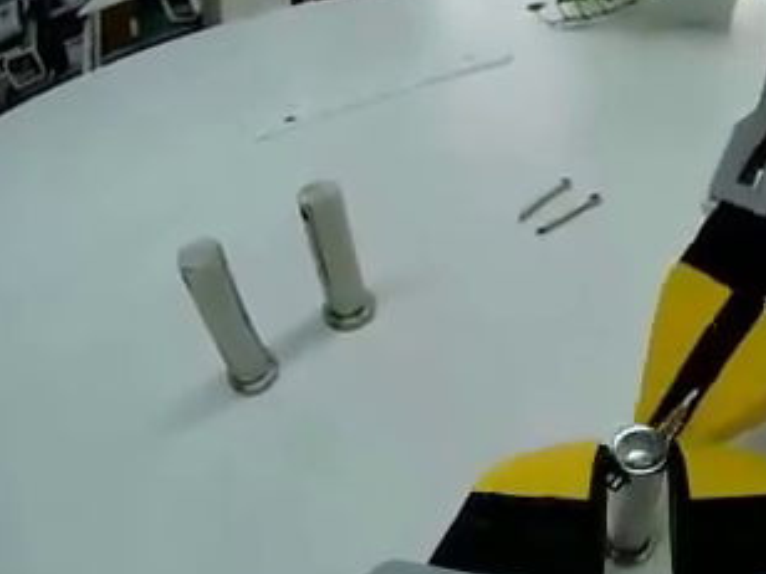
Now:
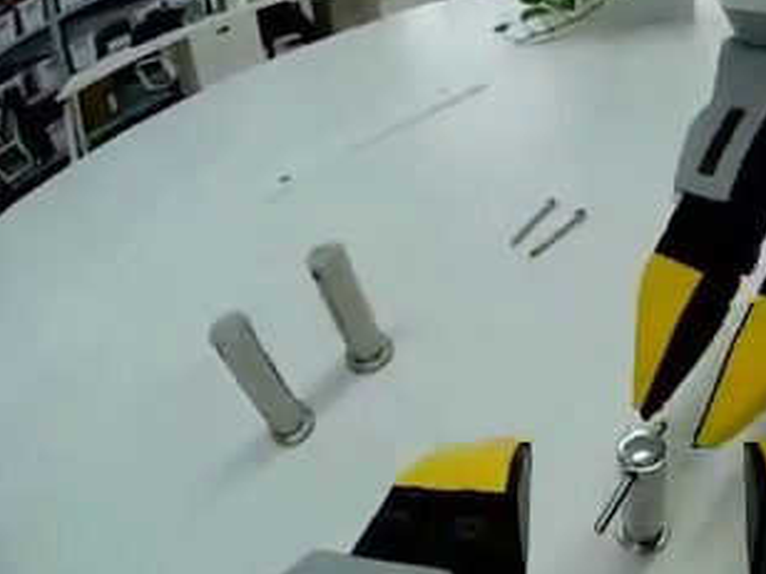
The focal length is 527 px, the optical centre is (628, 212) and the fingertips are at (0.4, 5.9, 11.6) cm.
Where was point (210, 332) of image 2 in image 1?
[179, 255]
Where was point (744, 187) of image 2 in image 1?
out of view
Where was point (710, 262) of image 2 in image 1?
[739, 278]
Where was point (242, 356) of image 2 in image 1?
[209, 287]
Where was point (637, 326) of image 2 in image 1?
[653, 331]
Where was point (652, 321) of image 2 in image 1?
[671, 329]
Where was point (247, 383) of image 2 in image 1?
[211, 319]
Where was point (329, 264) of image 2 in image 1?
[321, 206]
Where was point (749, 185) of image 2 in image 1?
out of view
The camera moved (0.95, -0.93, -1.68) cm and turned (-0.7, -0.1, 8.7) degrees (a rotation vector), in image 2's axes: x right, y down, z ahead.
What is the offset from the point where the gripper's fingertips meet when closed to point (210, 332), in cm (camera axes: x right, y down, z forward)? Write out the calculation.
Match in image 1: (179, 255)
Lens distortion: too large to triangulate
Depth ≈ 15.6 cm
Right of the camera ≈ -16.7 cm
Down from the camera ≈ 4.8 cm
From the fingertips = (right, down, depth) − fingertips = (-16.7, 4.8, 15.6) − (0.4, 5.9, 11.6) = (-17.1, -1.1, 4.0) cm
Would the fingertips close on that exact spot? no
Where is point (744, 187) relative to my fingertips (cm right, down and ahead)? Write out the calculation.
Match in image 1: out of view, so can't triangulate
Depth ≈ 16.2 cm
Right of the camera = (x − centre x) × depth ÷ focal length = (744 − 628) × 16.2 ÷ 527 = 3.6 cm
Down from the camera = (y − centre y) × depth ÷ focal length = (187 − 212) × 16.2 ÷ 527 = -0.8 cm
From the fingertips = (right, down, depth) − fingertips = (3.6, -0.8, 16.2) − (0.4, 5.9, 11.6) = (3.2, -6.7, 4.6) cm
Would the fingertips close on that exact spot? no
